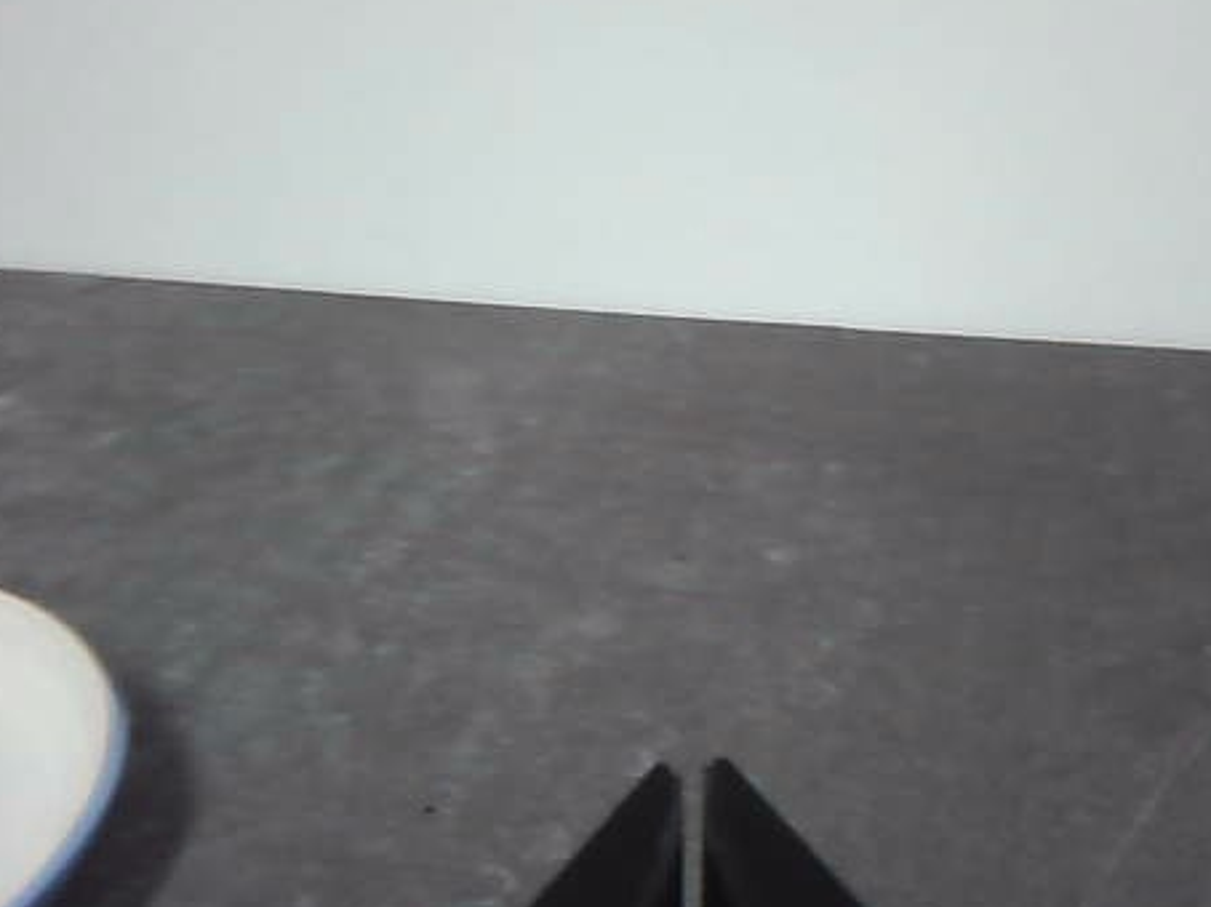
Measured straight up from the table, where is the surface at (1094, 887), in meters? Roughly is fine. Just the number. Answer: 0.00
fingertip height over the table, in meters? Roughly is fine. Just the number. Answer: 0.17
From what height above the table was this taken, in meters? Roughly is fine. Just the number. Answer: 0.25
